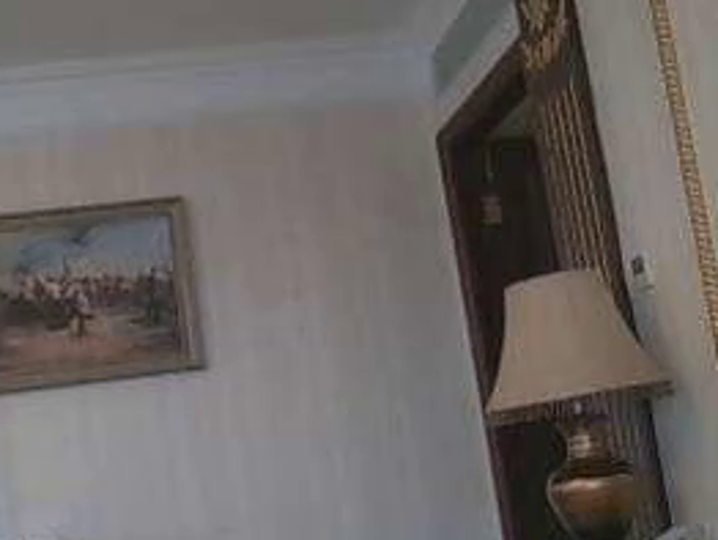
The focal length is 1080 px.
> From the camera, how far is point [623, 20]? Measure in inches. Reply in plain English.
The range from the camera to point [623, 20] is 104.5 inches.
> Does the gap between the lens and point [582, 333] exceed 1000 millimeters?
yes
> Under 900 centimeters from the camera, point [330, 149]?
yes
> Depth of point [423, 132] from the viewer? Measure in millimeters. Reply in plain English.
Point [423, 132] appears at a camera distance of 4006 millimeters.
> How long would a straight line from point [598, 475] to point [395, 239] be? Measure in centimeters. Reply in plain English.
The actual distance between point [598, 475] and point [395, 239] is close to 160.8 centimeters.
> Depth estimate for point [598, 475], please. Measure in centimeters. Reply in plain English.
Point [598, 475] appears at a camera distance of 244.3 centimeters.
